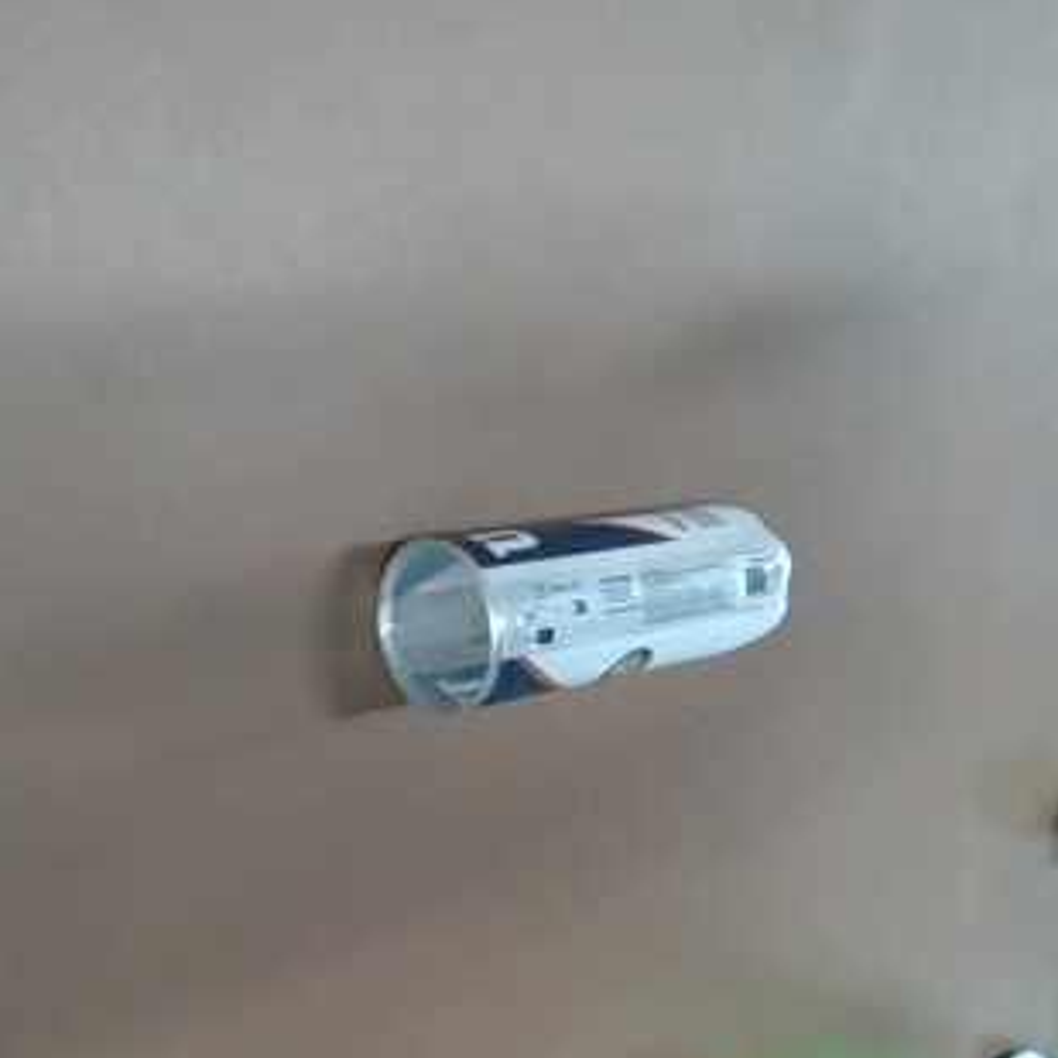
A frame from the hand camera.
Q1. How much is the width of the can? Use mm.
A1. Approximately 72 mm

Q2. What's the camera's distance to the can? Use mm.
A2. Approximately 546 mm

